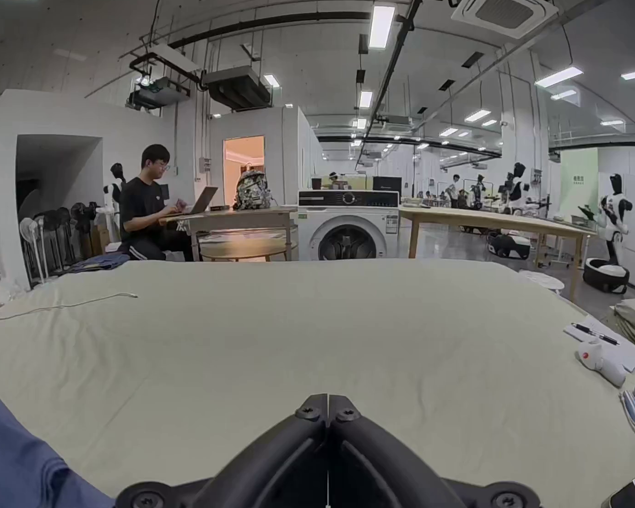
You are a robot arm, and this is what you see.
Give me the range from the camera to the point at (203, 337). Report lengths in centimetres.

45.4 cm

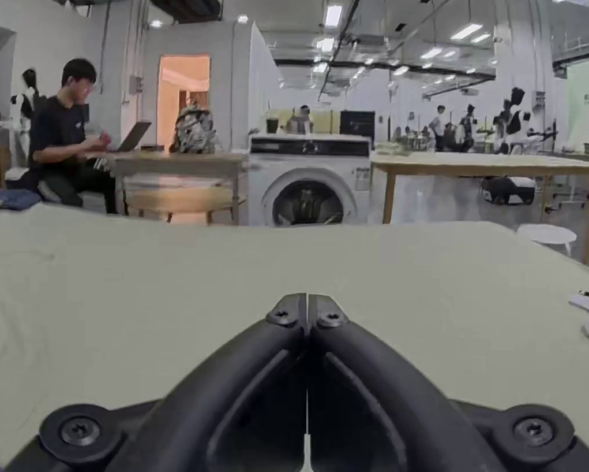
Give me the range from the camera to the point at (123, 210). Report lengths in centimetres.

189.3 cm

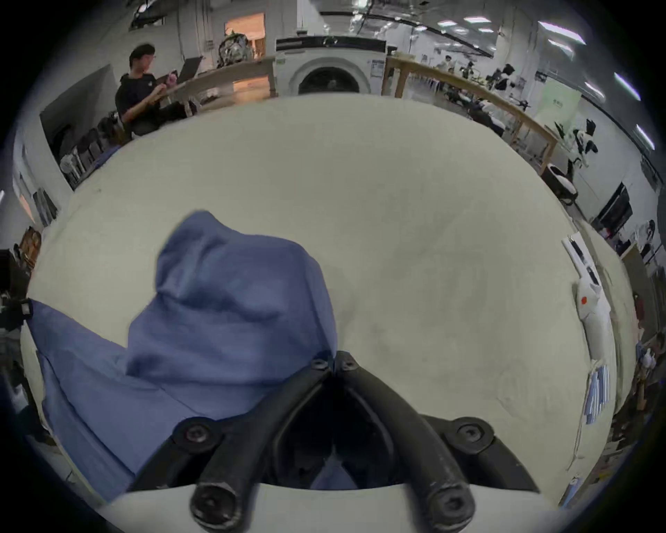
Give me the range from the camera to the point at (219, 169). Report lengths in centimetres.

24.8 cm

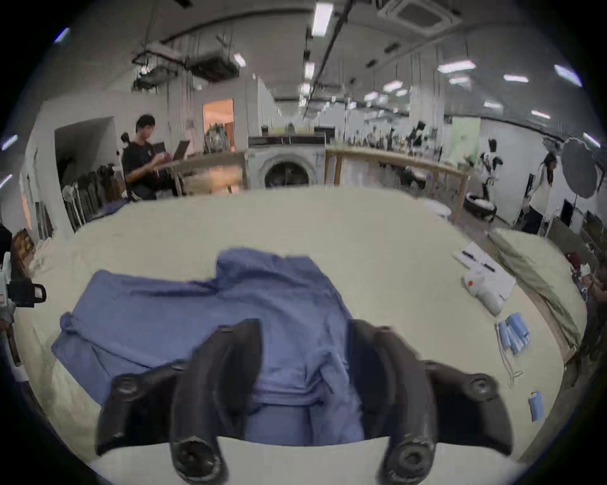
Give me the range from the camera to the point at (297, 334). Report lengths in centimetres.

23.1 cm

